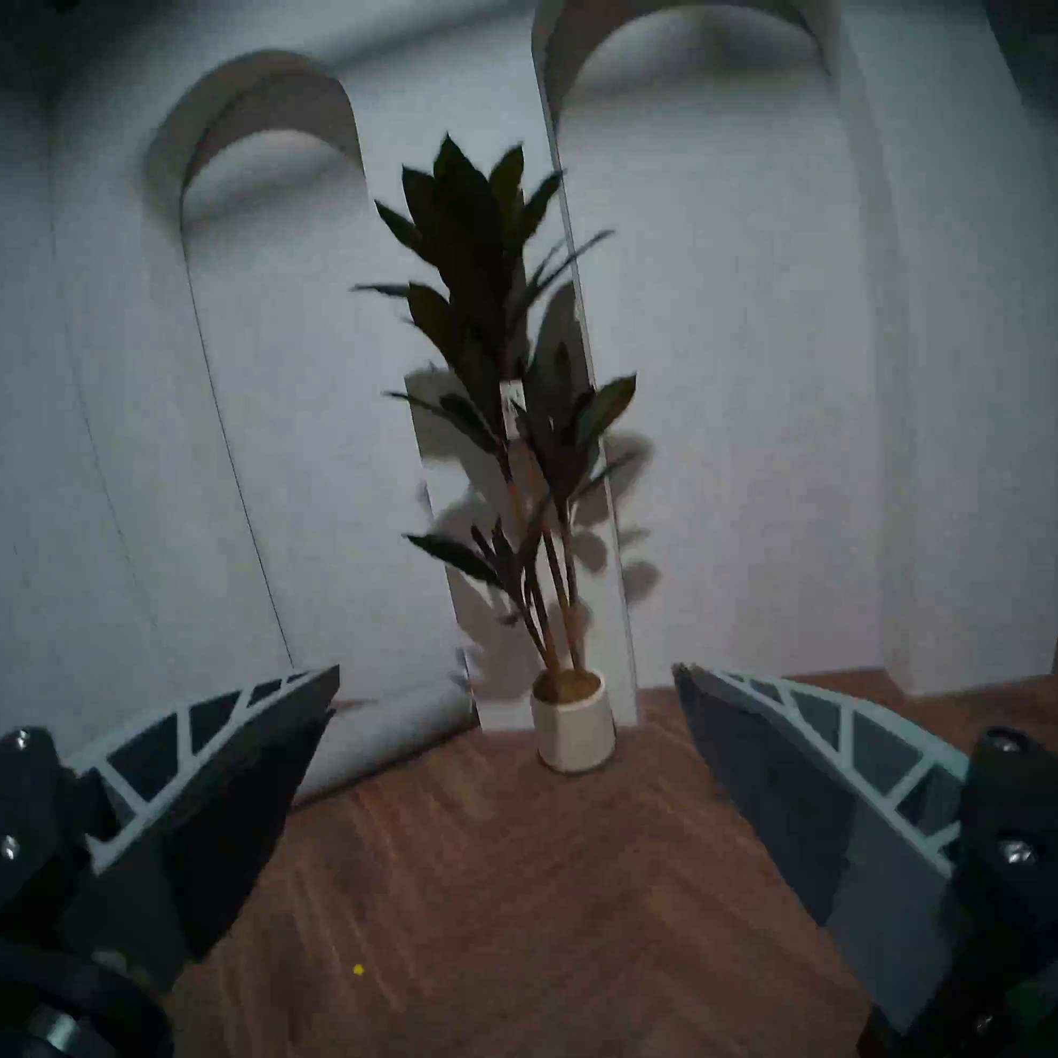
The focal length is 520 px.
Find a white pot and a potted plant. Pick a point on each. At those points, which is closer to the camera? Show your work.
White pot: pixel (574, 732), depth ≈ 134.1 cm
Potted plant: pixel (521, 406), depth ≈ 120.5 cm
Compare the depths: 120.5 < 134.1
Closer to the camera: potted plant
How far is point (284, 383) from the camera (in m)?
1.65
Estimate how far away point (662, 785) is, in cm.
126.3
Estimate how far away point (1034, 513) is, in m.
1.17
